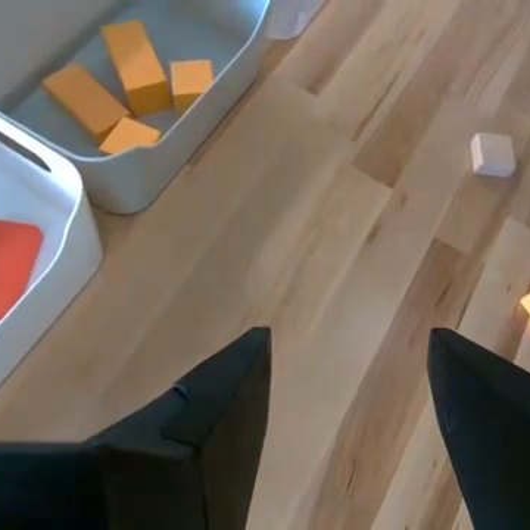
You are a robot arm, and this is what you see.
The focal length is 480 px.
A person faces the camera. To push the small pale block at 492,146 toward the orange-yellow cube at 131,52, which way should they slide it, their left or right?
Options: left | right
right
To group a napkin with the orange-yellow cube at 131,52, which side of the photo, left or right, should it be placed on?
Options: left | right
left
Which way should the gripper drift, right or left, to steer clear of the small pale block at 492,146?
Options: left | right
left
